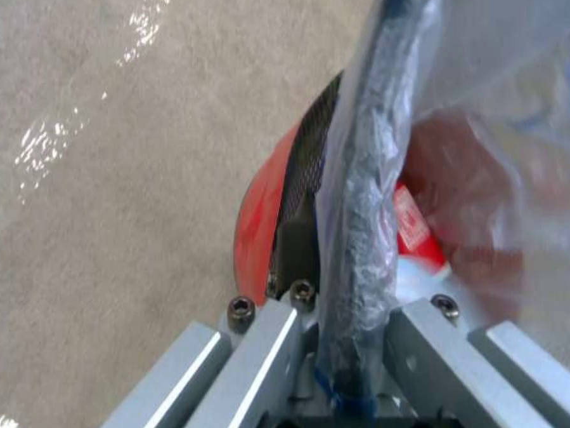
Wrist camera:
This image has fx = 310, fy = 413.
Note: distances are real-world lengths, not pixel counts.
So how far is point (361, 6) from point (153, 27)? 38.9cm.
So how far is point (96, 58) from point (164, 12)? 10.6cm.
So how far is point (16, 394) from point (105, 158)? 20.2cm.
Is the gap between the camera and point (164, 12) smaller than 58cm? Yes.
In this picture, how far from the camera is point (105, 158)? 37.7cm.
